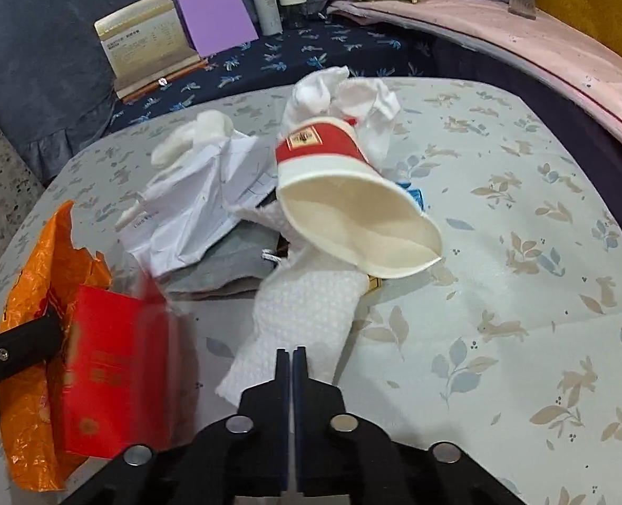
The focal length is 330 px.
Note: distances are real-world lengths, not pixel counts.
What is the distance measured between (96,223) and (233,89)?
365 millimetres

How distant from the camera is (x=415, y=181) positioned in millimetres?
228

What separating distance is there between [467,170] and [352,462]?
0.23m

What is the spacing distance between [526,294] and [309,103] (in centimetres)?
16.5

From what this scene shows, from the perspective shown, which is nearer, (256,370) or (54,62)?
(256,370)

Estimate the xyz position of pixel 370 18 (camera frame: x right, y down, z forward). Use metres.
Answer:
(0.152, -0.569, 0.633)

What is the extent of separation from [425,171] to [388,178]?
0.098 feet

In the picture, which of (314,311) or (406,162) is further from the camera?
(406,162)

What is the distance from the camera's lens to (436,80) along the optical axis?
35.1 centimetres

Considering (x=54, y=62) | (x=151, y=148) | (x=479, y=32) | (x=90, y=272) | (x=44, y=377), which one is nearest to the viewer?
(x=44, y=377)

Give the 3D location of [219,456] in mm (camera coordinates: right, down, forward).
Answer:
(-20, 45, 60)

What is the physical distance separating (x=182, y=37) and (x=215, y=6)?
0.12 m

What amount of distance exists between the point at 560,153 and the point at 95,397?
1.279 feet

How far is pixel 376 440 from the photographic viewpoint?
0.225ft

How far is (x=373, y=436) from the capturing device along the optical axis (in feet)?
0.23

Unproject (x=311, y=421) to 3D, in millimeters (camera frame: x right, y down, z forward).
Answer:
(1, 45, 79)

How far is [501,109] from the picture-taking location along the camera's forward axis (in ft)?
0.96

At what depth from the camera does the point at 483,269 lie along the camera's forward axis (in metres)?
0.17

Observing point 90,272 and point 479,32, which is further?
point 479,32

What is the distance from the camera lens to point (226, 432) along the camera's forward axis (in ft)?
0.23

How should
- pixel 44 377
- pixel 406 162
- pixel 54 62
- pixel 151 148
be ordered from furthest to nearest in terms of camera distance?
pixel 54 62 → pixel 151 148 → pixel 406 162 → pixel 44 377

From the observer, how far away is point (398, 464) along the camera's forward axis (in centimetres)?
6.0

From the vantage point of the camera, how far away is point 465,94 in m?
0.32
